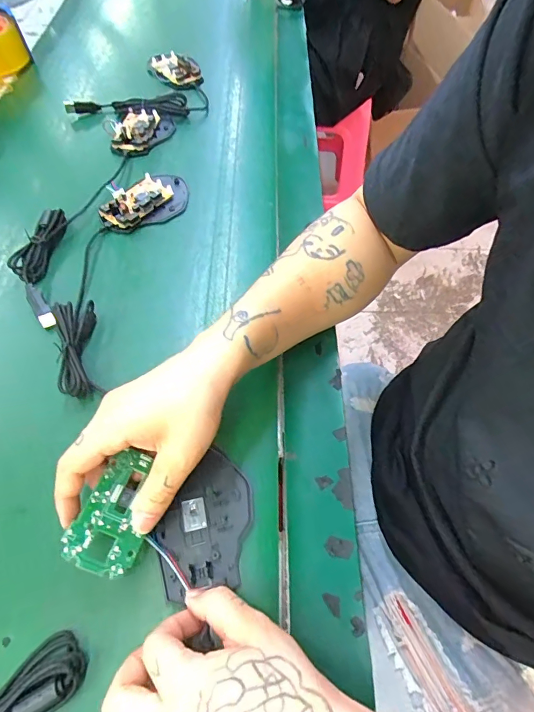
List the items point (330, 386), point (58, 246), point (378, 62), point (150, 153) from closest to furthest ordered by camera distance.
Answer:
1. point (330, 386)
2. point (58, 246)
3. point (150, 153)
4. point (378, 62)

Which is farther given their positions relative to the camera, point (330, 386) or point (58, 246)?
point (58, 246)

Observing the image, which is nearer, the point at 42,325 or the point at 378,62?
the point at 42,325

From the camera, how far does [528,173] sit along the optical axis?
220 mm

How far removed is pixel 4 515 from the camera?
1.003 ft

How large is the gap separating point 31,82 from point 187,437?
0.70 meters

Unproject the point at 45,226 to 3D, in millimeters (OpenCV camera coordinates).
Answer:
(-234, -137, 434)

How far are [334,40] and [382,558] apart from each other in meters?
1.16

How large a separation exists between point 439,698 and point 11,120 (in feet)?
2.83

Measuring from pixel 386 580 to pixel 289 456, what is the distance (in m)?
0.21

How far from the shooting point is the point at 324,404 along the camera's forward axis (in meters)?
0.35

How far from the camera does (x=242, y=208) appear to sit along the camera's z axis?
476mm

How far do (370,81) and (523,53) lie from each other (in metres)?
1.09

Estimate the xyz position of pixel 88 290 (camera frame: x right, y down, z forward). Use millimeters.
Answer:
(-181, -67, 416)

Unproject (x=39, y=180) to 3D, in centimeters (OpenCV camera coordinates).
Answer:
(-34.6, -26.7, 62.2)

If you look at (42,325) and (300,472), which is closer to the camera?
(300,472)

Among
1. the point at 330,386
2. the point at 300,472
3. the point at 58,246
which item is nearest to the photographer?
the point at 300,472

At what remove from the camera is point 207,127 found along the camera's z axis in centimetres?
56.5

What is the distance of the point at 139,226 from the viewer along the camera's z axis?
458 millimetres

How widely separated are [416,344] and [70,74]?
109.8 centimetres

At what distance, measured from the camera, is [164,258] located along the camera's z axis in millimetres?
438

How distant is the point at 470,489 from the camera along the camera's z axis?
1.000ft

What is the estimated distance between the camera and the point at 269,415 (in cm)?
35.2
